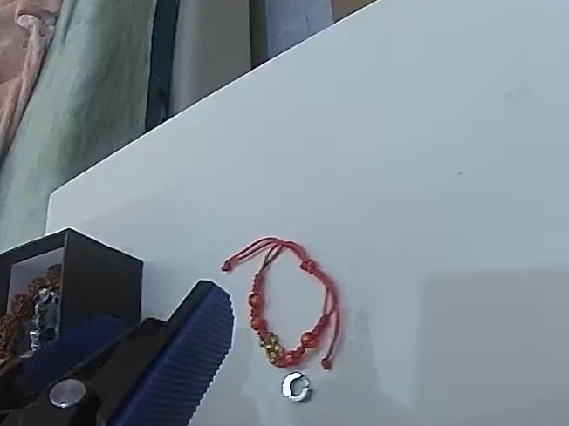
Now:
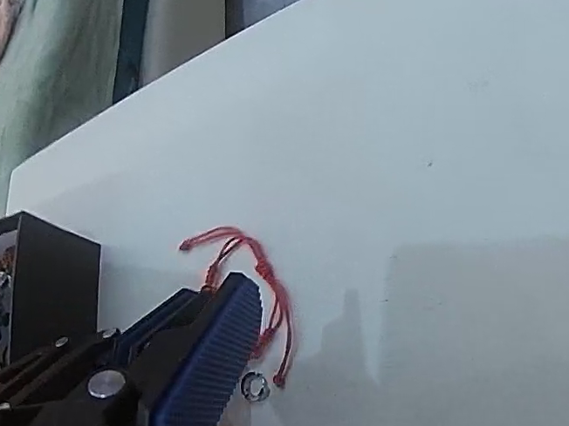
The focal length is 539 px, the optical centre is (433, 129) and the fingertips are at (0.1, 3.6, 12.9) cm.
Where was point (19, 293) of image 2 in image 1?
[67, 308]
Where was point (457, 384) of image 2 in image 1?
[488, 390]
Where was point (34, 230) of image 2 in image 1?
[80, 247]
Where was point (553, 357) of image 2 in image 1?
out of view
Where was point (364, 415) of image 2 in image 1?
[398, 419]
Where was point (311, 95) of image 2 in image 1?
[342, 116]
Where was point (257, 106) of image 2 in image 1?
[292, 128]
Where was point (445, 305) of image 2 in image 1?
[477, 315]
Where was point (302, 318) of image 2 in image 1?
[342, 326]
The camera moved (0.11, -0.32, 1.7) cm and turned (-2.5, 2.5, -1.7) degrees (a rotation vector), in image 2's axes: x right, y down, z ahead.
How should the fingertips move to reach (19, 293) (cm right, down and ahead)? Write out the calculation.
In image 1: (67, 308)
Lens distortion: too large to triangulate
Depth by eye ≈ 20.0 cm
Right of the camera ≈ -20.7 cm
Down from the camera ≈ 8.2 cm
Offset = (right, down, depth) - fingertips = (-20.7, 8.2, 20.0) - (0.1, 3.6, 12.9) = (-20.8, 4.6, 7.1) cm
Is that point where the fingertips would close? no
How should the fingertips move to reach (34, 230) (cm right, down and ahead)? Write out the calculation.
In image 1: (80, 247)
Lens distortion: too large to triangulate
Depth by eye ≈ 22.2 cm
Right of the camera ≈ -21.0 cm
Down from the camera ≈ 5.3 cm
Offset = (right, down, depth) - fingertips = (-21.0, 5.3, 22.2) - (0.1, 3.6, 12.9) = (-21.1, 1.7, 9.3) cm
Is that point where the fingertips would close? no
